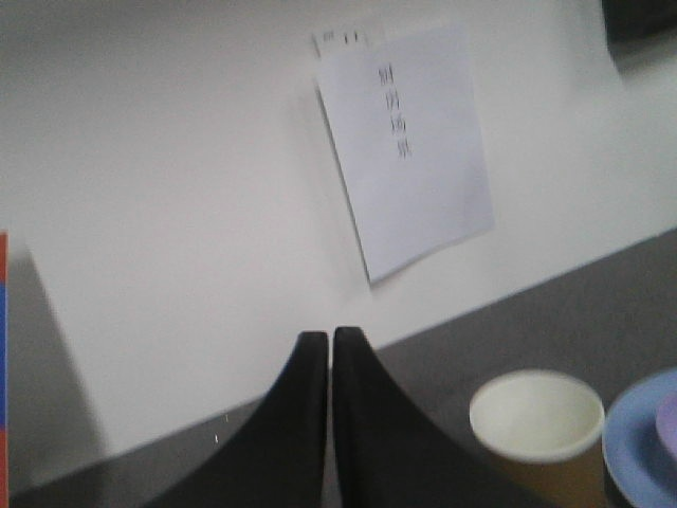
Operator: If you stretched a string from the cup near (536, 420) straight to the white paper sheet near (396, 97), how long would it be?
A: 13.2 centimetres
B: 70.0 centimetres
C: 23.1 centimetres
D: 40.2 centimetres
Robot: D
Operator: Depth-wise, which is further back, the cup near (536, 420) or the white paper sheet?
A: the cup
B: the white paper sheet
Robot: B
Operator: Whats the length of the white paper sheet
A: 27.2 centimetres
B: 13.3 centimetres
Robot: A
